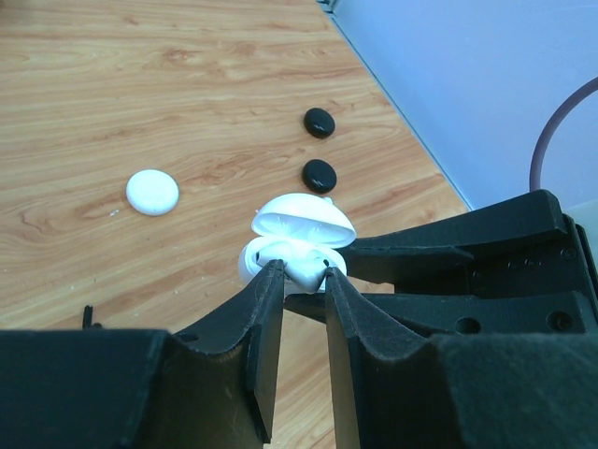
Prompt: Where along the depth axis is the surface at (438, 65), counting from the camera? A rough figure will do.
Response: Roughly 69 cm

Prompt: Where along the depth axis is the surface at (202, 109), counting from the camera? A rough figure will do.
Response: Roughly 46 cm

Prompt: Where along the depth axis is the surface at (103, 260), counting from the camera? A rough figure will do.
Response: Roughly 33 cm

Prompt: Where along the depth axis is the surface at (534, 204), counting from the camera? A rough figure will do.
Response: Roughly 16 cm

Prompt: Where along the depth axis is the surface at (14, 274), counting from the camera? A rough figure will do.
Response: Roughly 29 cm

